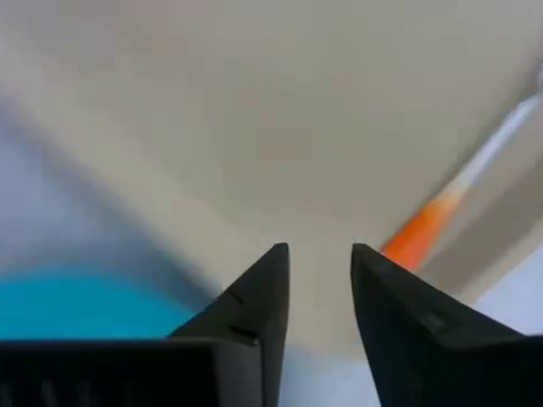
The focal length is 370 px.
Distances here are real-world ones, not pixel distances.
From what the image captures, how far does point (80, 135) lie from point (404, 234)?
0.644 feet

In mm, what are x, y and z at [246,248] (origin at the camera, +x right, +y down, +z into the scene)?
(-15, 27, 221)

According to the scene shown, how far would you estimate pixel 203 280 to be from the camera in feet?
0.76

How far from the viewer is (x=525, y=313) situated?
198 millimetres

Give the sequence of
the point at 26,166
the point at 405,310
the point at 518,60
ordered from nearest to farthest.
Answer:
the point at 405,310
the point at 518,60
the point at 26,166

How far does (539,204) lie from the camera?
0.603ft

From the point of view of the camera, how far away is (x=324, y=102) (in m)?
0.20

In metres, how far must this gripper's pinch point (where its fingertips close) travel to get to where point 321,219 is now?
0.10

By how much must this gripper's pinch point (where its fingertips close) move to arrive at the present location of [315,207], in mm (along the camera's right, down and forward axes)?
(8, -16, 99)

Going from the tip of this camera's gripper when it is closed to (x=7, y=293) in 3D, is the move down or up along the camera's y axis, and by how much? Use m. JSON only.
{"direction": "down", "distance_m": 0.044}

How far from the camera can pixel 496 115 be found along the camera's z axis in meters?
0.18

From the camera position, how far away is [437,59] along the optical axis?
180mm

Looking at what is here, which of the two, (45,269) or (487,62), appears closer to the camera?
(487,62)

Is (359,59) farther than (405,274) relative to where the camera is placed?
Yes

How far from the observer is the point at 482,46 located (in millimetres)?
175

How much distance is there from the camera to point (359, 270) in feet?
0.30

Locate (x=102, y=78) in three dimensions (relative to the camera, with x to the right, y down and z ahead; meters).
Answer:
(-0.097, -0.072, 0.216)

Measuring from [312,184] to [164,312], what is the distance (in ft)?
0.41

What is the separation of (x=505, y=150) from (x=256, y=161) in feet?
0.43

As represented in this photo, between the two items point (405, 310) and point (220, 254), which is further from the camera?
point (220, 254)

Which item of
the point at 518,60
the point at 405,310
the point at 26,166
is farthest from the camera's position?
the point at 26,166

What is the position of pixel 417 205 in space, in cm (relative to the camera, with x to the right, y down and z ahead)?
(8.0, 0.1, 19.6)

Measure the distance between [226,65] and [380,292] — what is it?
0.16 meters

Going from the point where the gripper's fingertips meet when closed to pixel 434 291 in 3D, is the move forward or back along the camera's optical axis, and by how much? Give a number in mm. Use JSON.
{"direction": "back", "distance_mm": 36}

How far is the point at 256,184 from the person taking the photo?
21.2 cm

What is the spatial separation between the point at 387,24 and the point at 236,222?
0.438ft

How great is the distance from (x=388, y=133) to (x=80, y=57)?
0.587ft
